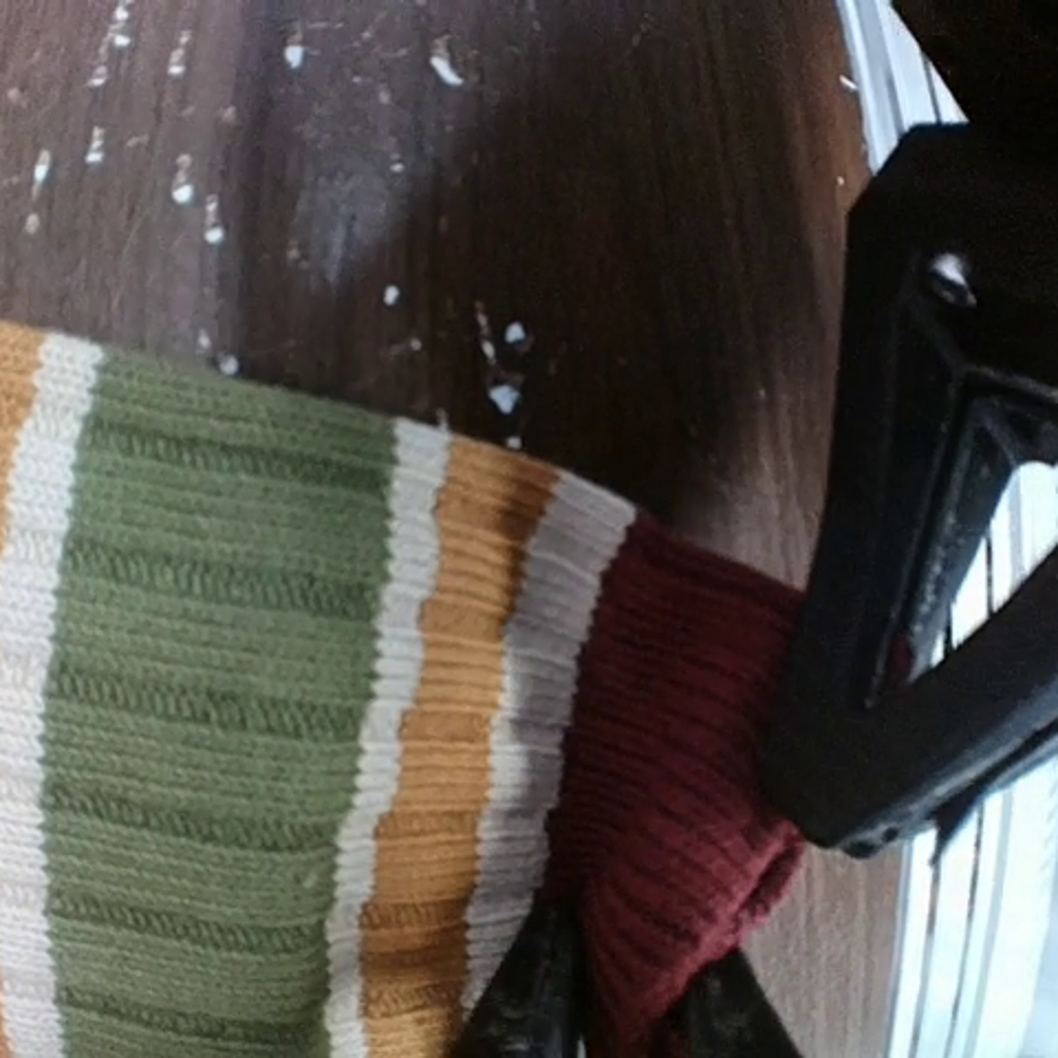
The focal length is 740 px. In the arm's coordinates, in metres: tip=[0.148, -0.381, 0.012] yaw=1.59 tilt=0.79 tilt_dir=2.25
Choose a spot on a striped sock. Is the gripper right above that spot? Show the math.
Striped sock: at (247, 651)
Spot straight below the gripper: (584, 913)
Gap right in the picture ≈ -0.046 m
Gap up in the picture ≈ 0.043 m
Picture right, in the arm's axes = (cos(yaw), sin(yaw)) = (cos(1.59), sin(1.59)) = (-0.019, 1.000)
Picture up, in the arm's axes = (-sin(yaw), cos(yaw)) = (-1.000, -0.019)
Move = gap right · picture right + gap up · picture up = -0.046 · (-0.019, 1.000) + 0.043 · (-1.000, -0.019) = (-0.042, -0.047) m
New position = tip + move = (0.148, -0.381) + (-0.042, -0.047) = (0.106, -0.428) m
Length of the move = √((-0.042)² + (-0.047)²) = 0.063 m
Lined up (within 0.02 m)? 0.063 ≥ 0.02, so no
